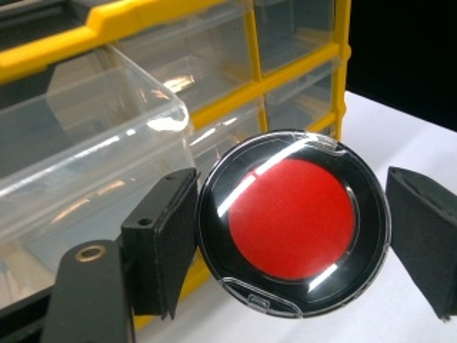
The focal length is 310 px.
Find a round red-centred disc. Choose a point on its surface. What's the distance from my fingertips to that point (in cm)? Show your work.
Where the fingertips would meet: at (285, 192), depth: about 11.4 cm
Round red-centred disc: at (290, 210), depth: about 8.3 cm
Ahead = object depth - fingertip depth = 8.3 - 11.4 = -3.1 cm
Right of the fingertips: about -0.1 cm
Down from the fingertips: about 0.3 cm
Total distance = sqrt(ahead^2 + right^2 + down^2) = sqrt((-3.1)^2 + (-0.1)^2 + 0.3^2) = 3.1 cm
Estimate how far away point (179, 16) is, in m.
0.220
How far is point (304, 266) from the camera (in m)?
0.080
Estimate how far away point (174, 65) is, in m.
0.243
